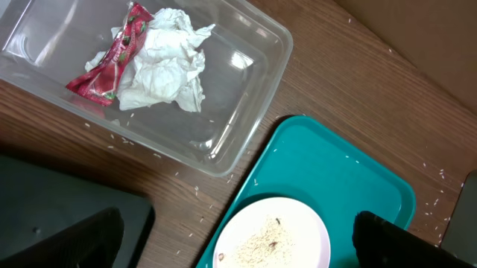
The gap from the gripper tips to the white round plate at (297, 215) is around 32 cm.
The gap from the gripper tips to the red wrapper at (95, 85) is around 28 cm.
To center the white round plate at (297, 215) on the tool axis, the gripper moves 9 cm right and 21 cm down.
